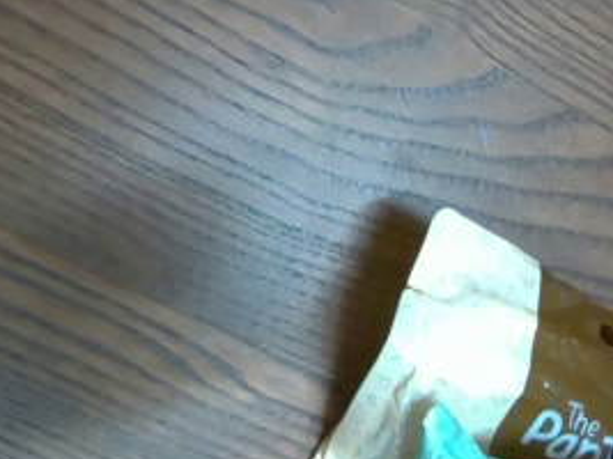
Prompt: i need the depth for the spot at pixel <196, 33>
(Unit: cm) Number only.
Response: 23.2

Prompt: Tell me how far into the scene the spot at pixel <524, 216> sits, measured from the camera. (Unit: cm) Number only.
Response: 26.8

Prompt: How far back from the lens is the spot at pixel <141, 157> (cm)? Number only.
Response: 23.1

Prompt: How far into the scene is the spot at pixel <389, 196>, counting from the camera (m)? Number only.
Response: 0.254

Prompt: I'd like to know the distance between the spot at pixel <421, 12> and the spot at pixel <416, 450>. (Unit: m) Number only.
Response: 0.140

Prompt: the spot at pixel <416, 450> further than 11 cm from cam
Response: Yes.

